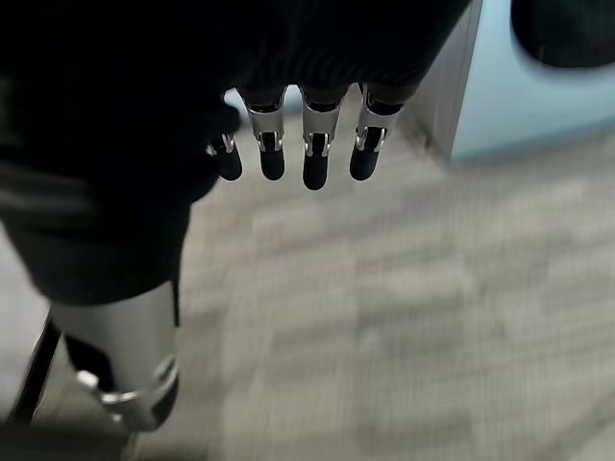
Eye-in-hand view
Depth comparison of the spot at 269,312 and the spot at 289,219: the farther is the spot at 289,219.
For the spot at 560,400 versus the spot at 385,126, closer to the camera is the spot at 385,126.
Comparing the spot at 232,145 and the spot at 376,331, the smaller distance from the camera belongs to the spot at 232,145.
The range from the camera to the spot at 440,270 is 64.4 cm.
